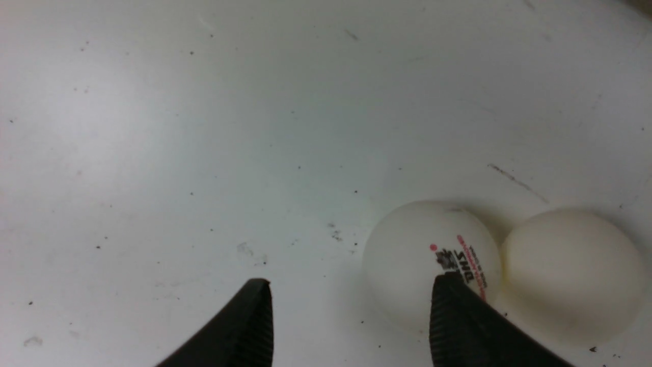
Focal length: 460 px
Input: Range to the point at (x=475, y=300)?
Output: 100 mm
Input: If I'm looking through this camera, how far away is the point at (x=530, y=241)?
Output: 158 mm
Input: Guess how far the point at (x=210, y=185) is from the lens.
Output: 157 mm
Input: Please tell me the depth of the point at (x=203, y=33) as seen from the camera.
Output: 154 mm
